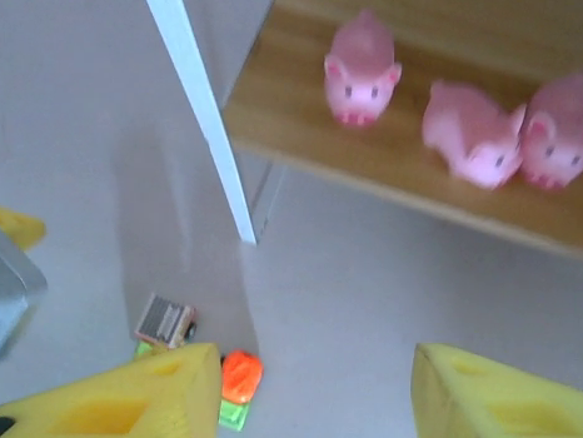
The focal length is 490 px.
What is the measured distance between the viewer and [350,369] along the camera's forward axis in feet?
1.140

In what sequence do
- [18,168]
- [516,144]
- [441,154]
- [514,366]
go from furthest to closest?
[18,168], [514,366], [441,154], [516,144]

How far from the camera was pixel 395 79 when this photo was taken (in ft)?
0.681

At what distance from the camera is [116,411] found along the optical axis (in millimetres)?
75

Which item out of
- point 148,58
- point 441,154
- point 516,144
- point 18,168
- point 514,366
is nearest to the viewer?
point 516,144

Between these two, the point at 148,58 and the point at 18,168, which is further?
the point at 148,58

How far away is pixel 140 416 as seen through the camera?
0.070 m

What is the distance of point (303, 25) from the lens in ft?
0.796

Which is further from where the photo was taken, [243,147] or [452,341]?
[452,341]

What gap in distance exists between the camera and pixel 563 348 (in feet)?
1.142

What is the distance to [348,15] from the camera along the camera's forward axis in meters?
0.244

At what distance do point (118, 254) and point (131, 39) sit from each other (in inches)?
7.67

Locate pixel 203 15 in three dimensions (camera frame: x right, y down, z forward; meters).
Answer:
(-0.080, -0.185, 0.439)

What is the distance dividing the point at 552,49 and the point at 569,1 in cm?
3.4

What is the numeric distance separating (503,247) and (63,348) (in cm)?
33.1

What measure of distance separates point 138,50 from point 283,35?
236 mm

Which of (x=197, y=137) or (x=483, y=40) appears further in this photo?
(x=197, y=137)

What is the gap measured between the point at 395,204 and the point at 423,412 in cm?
30.5

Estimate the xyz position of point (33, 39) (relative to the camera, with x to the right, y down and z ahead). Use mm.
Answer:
(-229, -159, 434)

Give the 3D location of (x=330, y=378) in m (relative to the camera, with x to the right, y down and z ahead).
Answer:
(0.028, 0.110, 0.346)

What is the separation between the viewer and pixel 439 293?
0.362m

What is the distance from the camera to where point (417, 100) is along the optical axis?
0.229m

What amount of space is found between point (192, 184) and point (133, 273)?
80 mm
